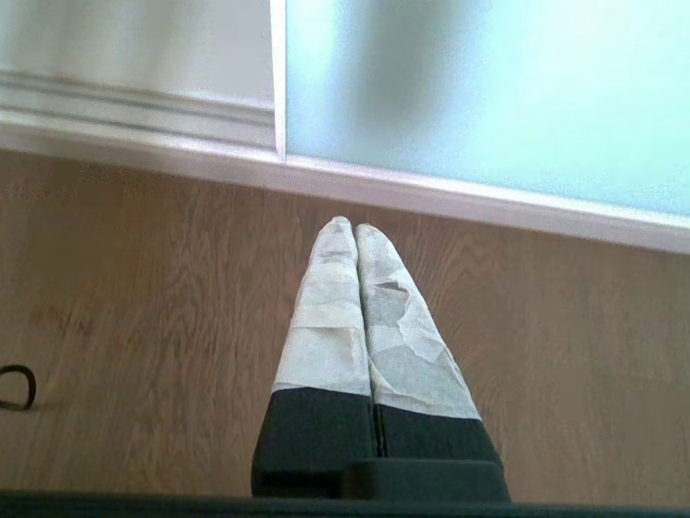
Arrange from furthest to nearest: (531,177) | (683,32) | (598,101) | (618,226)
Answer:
1. (618,226)
2. (531,177)
3. (598,101)
4. (683,32)

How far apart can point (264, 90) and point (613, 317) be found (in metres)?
0.668

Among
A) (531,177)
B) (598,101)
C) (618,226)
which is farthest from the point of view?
(618,226)

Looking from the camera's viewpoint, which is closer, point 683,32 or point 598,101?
point 683,32

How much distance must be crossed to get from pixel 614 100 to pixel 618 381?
440 millimetres

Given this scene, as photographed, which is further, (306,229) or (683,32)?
(306,229)

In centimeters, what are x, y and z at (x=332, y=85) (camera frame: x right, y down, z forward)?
(-1.5, -20.1, 53.5)

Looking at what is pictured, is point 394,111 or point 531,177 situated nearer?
point 394,111

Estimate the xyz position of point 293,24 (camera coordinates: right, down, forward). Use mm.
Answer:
(-51, -232, 455)

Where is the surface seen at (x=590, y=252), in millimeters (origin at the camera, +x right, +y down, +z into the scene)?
(409, -11, 802)

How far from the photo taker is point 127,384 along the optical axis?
24.99 inches

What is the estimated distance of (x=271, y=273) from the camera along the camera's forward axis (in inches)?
28.29

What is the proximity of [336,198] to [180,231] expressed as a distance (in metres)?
0.259

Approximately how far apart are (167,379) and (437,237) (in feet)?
1.559

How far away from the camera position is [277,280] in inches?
28.20

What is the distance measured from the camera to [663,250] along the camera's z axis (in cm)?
82.3

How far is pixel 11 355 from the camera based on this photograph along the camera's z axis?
24.59 inches

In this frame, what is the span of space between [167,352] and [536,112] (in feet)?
1.892

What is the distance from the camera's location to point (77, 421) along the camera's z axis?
609mm

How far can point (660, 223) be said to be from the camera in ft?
2.443

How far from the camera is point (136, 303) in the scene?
0.674 metres

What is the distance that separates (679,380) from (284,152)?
2.297 ft

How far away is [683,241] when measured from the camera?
2.583 ft
